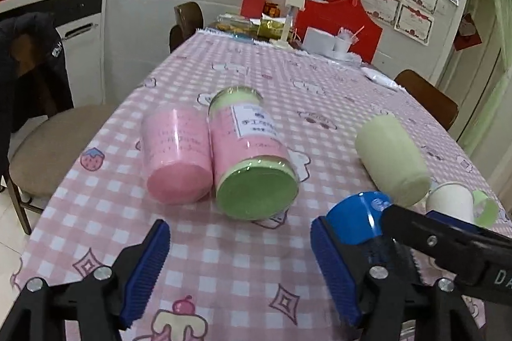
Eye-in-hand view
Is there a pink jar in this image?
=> Yep.
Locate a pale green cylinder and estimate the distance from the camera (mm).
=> (x=393, y=158), 250 mm
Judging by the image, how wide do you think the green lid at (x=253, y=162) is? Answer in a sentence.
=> It measures about 63 mm.
